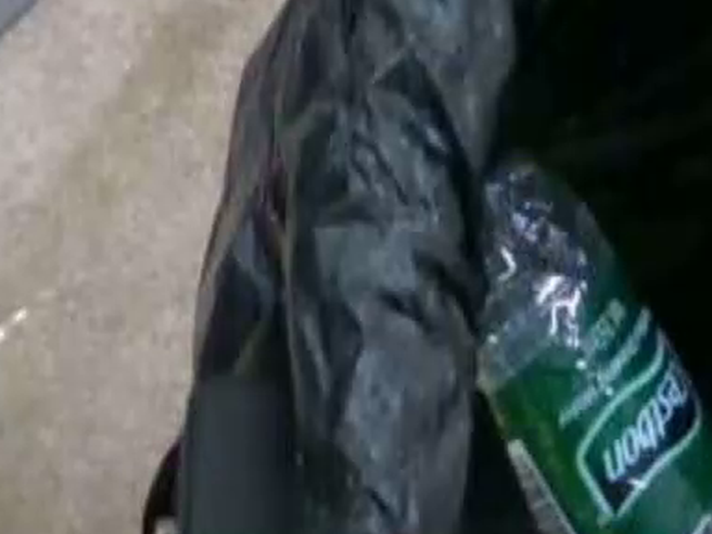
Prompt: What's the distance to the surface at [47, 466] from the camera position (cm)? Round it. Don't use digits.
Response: Forty-seven centimetres

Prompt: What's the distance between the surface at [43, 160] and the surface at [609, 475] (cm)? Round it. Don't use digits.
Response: Forty-five centimetres

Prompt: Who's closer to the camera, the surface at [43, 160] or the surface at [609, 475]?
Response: The surface at [609, 475]

